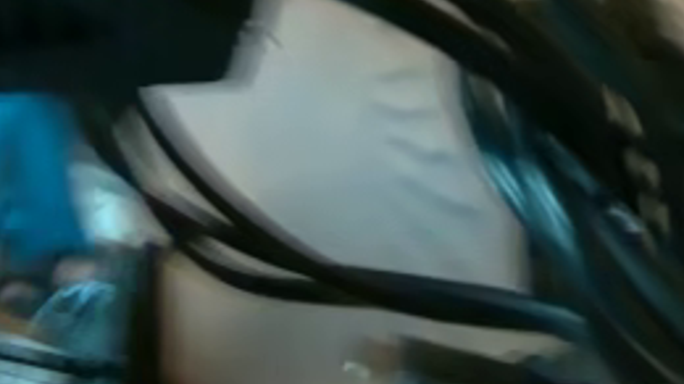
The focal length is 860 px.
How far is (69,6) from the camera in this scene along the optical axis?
4.00 inches

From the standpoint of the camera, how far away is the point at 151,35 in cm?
10.4

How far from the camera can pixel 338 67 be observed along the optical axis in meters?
0.413

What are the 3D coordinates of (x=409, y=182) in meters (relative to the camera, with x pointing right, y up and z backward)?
(0.026, 0.003, -0.322)

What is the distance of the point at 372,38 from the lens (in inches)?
15.60

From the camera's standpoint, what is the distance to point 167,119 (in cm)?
60.5

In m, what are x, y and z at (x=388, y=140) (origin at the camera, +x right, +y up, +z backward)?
(0.020, 0.021, -0.347)

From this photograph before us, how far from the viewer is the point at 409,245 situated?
306 mm

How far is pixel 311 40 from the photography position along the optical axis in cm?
45.4

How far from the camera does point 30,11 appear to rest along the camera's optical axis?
10.3 cm
